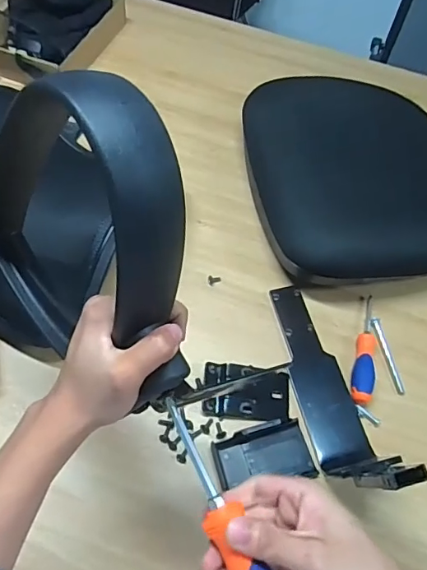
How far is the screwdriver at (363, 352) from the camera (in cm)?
73.4
